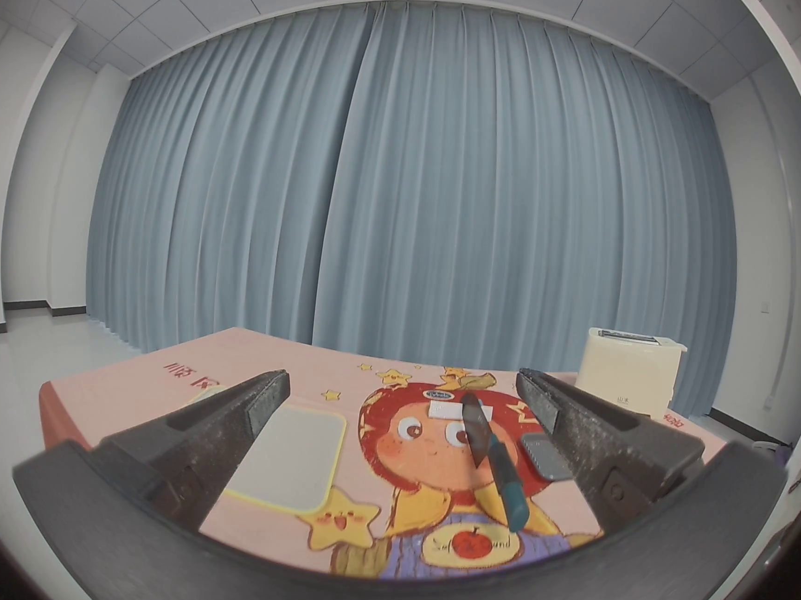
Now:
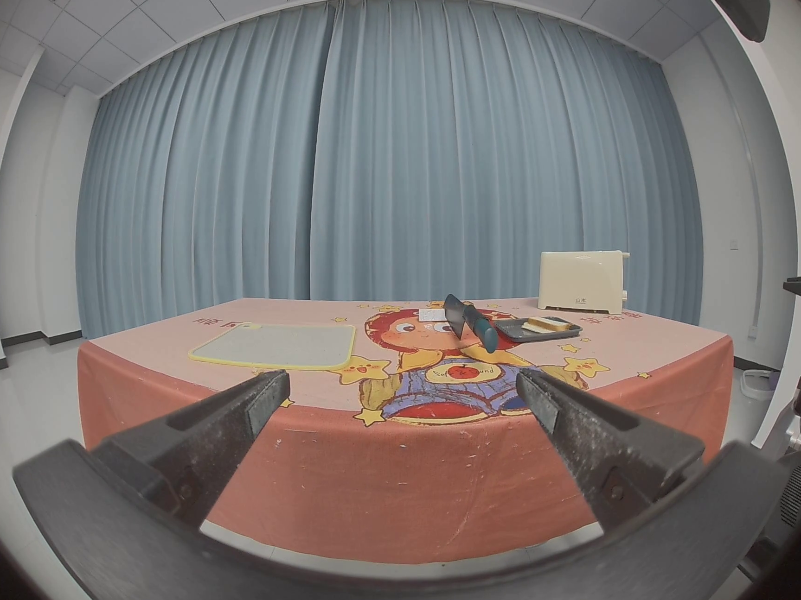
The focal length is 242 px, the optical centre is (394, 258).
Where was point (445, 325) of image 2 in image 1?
[460, 429]
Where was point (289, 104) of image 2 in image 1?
[315, 109]
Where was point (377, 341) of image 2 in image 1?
[369, 457]
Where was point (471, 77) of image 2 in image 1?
[517, 99]
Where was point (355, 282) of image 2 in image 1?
[364, 317]
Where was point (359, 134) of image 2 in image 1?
[388, 150]
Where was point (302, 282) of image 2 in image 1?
[306, 306]
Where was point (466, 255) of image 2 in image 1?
[491, 300]
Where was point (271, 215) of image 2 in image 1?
[282, 228]
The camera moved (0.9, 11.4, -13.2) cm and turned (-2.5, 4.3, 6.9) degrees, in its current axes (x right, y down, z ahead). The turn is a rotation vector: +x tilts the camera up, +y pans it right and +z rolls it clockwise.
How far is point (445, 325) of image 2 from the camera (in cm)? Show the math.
Same point in image 1: (460, 429)
Lens distortion: too large to triangulate
Depth ≈ 49.6 cm
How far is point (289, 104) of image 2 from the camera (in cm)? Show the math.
Same point in image 1: (315, 109)
Lens distortion: too large to triangulate
Depth ≈ 127.1 cm
